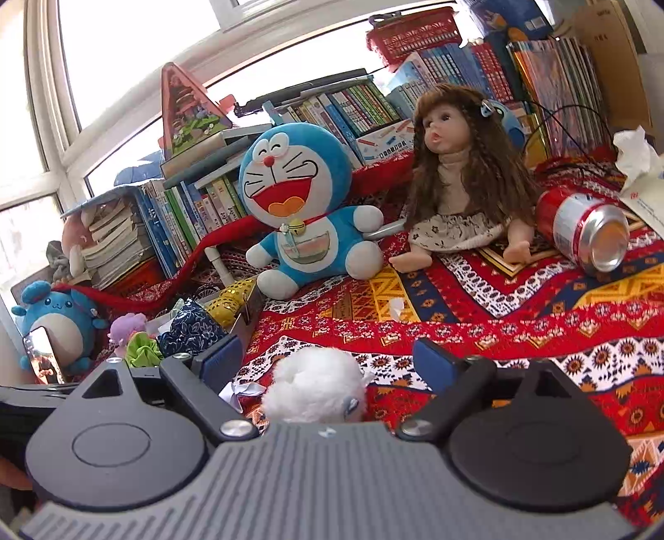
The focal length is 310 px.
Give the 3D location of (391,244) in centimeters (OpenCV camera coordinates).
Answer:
(9.5, -4.1, 48.6)

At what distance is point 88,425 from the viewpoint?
0.148 ft

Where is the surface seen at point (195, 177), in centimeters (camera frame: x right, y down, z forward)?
(-28.8, -19.6, 59.2)

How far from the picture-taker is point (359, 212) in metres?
0.417

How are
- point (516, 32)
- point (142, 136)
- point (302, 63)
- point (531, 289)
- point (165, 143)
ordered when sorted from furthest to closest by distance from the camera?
point (142, 136), point (302, 63), point (165, 143), point (516, 32), point (531, 289)

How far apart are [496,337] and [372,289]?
18.6 centimetres

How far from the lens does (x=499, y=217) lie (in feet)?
1.046

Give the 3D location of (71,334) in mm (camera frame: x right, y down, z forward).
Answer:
(-598, 151, 514)

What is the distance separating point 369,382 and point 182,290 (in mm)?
523

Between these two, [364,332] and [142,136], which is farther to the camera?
[142,136]

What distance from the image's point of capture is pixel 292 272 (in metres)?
0.472

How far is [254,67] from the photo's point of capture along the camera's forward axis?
67.6 cm

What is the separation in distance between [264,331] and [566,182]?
1.628 feet

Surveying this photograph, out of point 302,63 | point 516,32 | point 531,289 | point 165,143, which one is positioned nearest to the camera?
point 531,289

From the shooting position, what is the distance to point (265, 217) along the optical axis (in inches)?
17.48

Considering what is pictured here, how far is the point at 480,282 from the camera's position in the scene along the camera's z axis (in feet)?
0.985

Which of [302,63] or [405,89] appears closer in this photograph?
[405,89]

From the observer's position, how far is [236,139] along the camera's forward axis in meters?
0.579

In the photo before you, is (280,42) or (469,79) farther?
(280,42)

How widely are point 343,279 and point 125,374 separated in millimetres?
398

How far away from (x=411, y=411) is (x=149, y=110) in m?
0.938

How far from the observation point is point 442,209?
1.276 ft

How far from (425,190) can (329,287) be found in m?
0.194
